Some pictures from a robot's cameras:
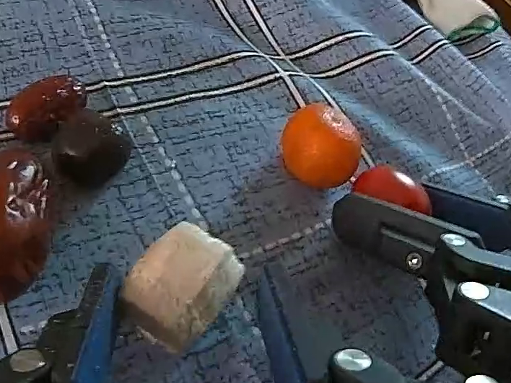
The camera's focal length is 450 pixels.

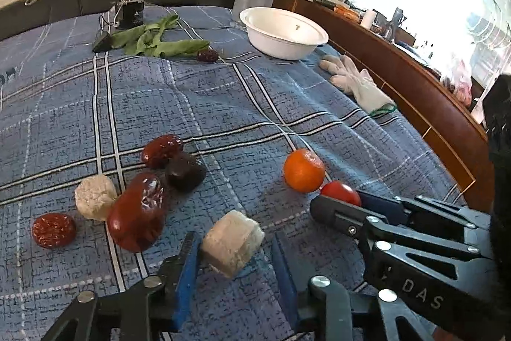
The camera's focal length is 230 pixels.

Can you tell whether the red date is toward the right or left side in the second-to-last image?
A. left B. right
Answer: A
